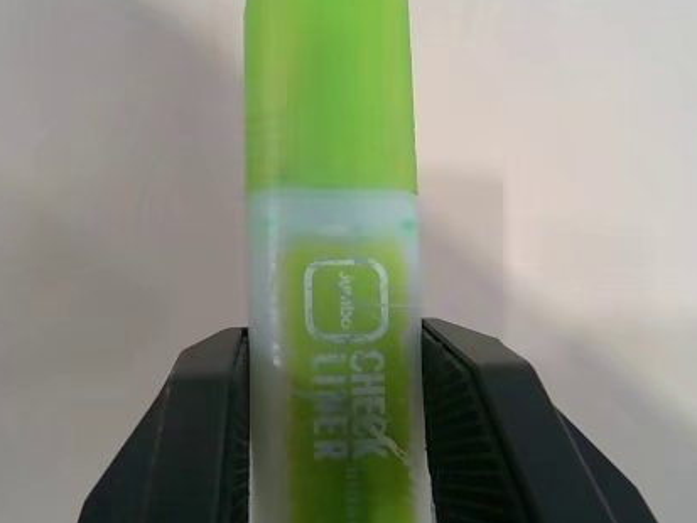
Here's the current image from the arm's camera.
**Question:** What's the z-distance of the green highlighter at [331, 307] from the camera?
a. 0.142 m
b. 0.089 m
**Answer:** b

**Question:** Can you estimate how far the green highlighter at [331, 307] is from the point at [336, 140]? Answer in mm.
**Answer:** 23 mm

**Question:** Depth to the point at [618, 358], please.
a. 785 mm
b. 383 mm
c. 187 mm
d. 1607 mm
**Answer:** c

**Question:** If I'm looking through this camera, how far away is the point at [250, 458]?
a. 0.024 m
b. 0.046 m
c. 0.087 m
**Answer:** c

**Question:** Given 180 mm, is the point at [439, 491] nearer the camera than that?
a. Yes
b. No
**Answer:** a

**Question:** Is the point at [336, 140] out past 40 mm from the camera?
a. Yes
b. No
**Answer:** a

